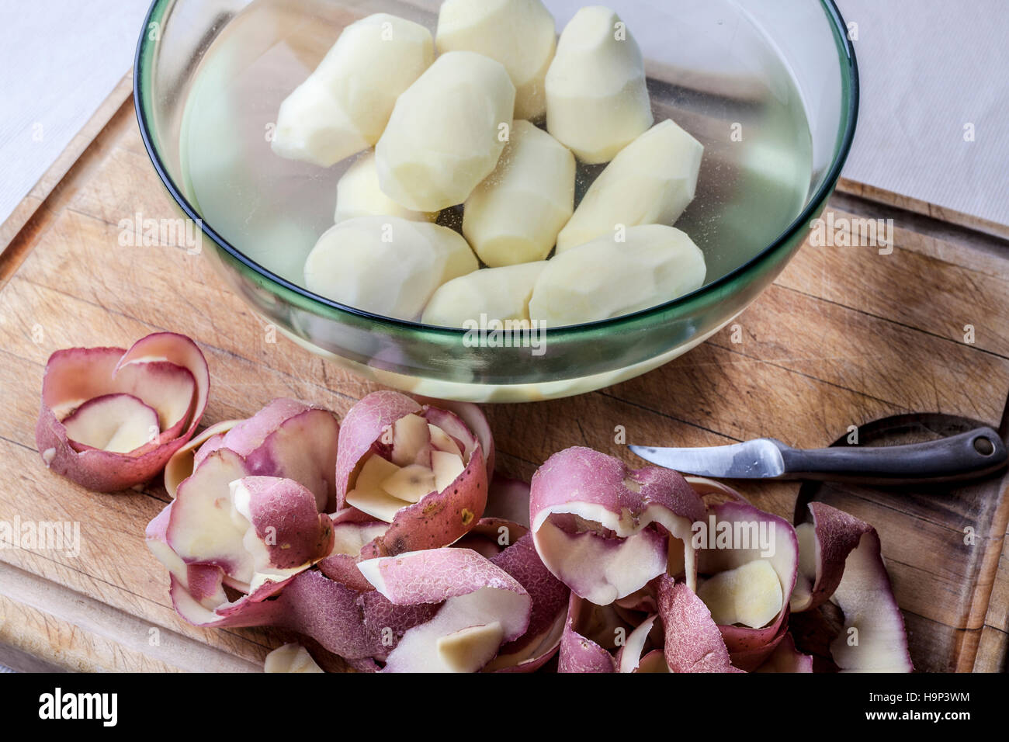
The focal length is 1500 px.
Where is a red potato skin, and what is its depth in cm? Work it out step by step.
Location: (102, 381)
Edges: (46, 463), (197, 346)
Size in pixels = √((197 − 46)² + (463 − 346)²) = 191 px
Real size ≈ 8.3 cm
Distance from the camera = focal length × real size / size in pixels = 1500 × 8.3 / 191 = 65.2 cm
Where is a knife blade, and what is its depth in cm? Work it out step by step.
Location: (722, 459)
Edges: (629, 446), (784, 462)
Size in pixels = √((784 − 629)² + (462 − 446)²) = 156 px
Real size ≈ 6.8 cm
Distance from the camera = focal length × real size / size in pixels = 1500 × 6.8 / 156 = 65.4 cm
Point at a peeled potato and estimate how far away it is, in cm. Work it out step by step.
Location: (618, 277)
Edges: (528, 303), (700, 252)
Size in pixels = √((700 − 528)² + (303 − 252)²) = 179 px
Real size ≈ 7.0 cm
Distance from the camera = focal length × real size / size in pixels = 1500 × 7.0 / 179 = 58.7 cm
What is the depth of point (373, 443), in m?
0.62
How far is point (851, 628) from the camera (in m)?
0.62
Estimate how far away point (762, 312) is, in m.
0.71
